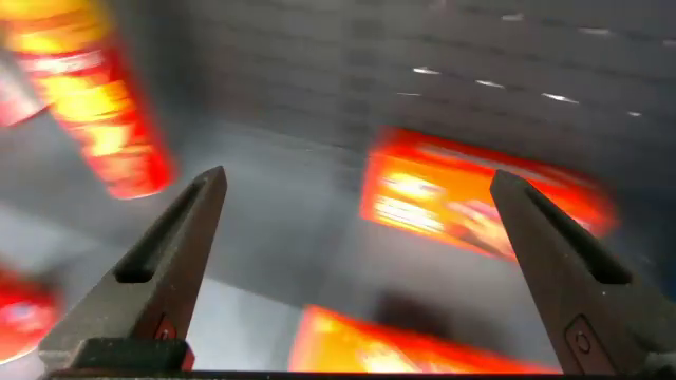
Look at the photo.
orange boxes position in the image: column 475, row 201
